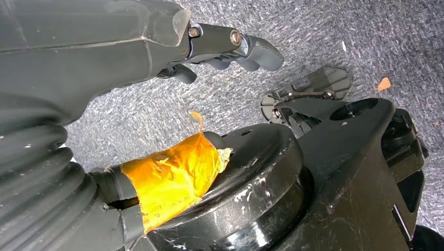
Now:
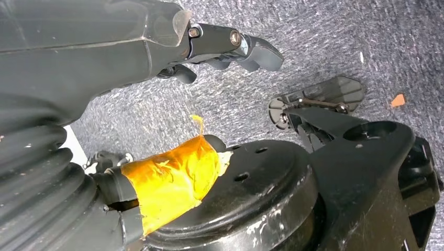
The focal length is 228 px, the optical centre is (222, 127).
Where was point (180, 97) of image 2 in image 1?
[173, 105]
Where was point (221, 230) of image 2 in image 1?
[210, 203]
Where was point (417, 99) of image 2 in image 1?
[401, 80]
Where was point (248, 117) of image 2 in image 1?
[242, 117]
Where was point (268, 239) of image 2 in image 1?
[256, 206]
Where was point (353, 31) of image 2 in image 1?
[333, 22]
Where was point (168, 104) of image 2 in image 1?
[162, 113]
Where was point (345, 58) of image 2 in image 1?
[328, 48]
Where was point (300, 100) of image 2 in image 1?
[290, 94]
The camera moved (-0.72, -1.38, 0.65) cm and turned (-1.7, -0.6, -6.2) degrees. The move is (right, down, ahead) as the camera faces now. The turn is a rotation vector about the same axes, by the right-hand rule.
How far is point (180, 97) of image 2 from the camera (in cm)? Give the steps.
Match in image 1: (173, 105)
Lens distortion: small
With the camera's turn undone = (173, 105) rotated by (1.7, 0.6, 6.2) degrees = (178, 93)
Parallax in y = 93 - 97 = -4 px, too small to triangulate
Estimated depth ≈ 78.4 cm
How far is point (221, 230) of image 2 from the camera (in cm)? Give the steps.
Match in image 1: (210, 203)
Lens distortion: small
With the camera's turn undone = (210, 203) rotated by (1.7, 0.6, 6.2) degrees = (205, 194)
Parallax in y = 194 - 230 = -36 px
Pixels from centre = 194 - 127 = 67 px
Depth = (focal length × move down - pixels from centre × move ahead) / parallax = (228 × (-1.38) - 67 × 0.65) / (-36) = (-314.64 - 43.55) / (-36) = -358.19 / (-36) = 9.9 cm
